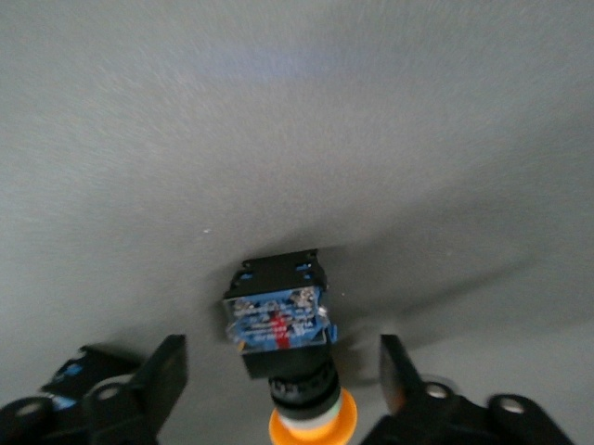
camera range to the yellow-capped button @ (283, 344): 14 cm
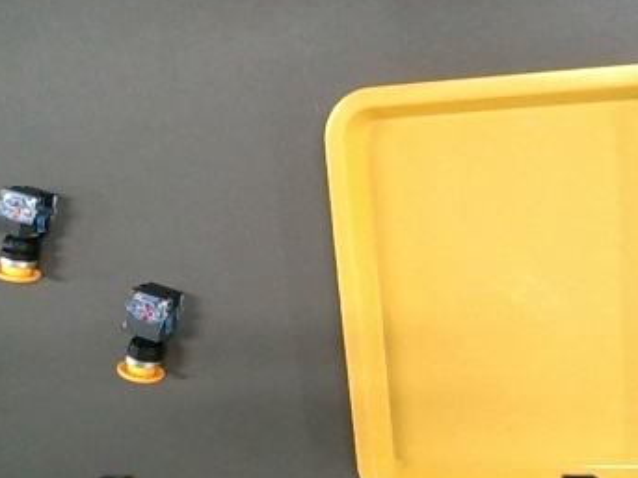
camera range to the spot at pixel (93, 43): 61 cm
